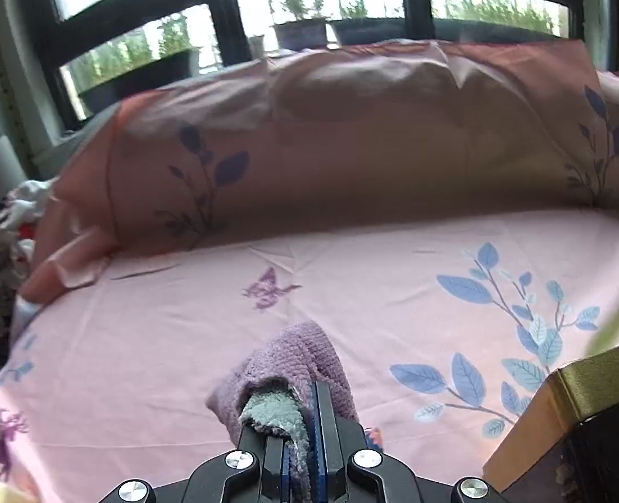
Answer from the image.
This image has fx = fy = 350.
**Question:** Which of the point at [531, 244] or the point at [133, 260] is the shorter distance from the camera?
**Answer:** point at [531, 244]

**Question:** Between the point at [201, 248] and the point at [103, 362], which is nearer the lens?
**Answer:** point at [103, 362]

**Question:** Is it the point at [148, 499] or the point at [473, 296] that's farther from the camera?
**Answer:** point at [473, 296]

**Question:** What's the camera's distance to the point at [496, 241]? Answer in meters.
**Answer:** 0.350

